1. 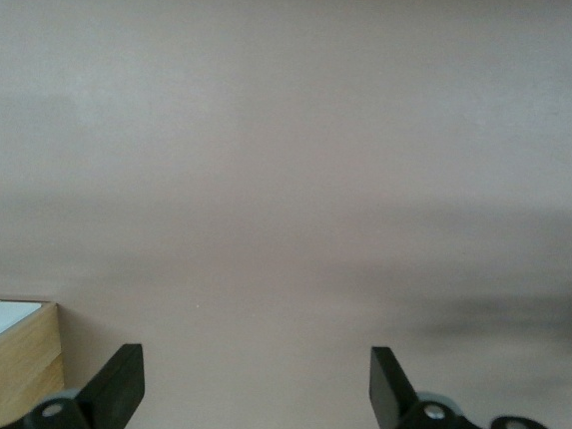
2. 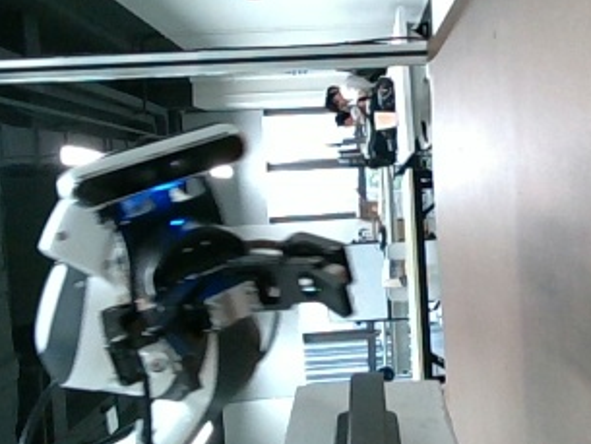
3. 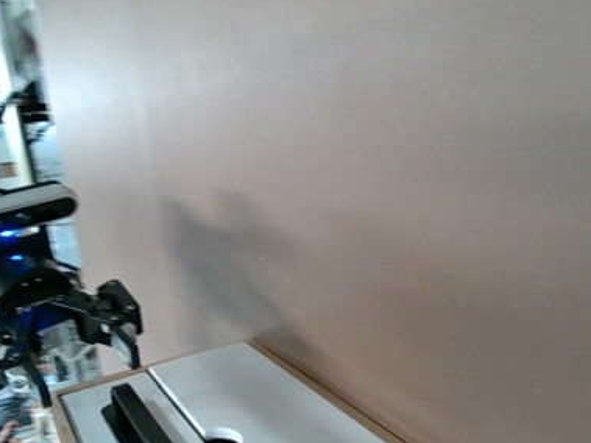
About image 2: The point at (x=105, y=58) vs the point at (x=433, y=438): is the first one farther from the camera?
Yes

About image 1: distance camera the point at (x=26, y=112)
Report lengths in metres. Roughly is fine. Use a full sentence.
Seen from the camera, the point at (x=26, y=112) lies at a depth of 0.48 m.

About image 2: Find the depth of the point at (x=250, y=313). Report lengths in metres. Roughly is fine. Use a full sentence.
The estimated depth of the point at (x=250, y=313) from the camera is 0.57 m.

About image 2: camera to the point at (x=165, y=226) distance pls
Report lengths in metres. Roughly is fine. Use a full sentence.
Measured from the camera, the point at (x=165, y=226) is 0.55 m away.

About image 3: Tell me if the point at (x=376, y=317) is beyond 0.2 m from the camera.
Yes

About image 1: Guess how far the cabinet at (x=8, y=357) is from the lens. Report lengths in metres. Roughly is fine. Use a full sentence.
Along the camera's viewing axis, the cabinet at (x=8, y=357) is 0.45 m out.

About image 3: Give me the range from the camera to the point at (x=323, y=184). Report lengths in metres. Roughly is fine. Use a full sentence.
The z-distance from the camera to the point at (x=323, y=184) is 0.44 m.

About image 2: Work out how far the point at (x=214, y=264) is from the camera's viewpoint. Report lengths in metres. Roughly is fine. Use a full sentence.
By my estimate, the point at (x=214, y=264) is 0.54 m from the camera.

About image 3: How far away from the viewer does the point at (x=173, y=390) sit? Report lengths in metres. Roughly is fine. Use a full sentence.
The depth of the point at (x=173, y=390) is 0.49 m.

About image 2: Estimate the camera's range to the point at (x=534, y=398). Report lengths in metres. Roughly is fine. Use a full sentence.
The range from the camera to the point at (x=534, y=398) is 0.65 m.

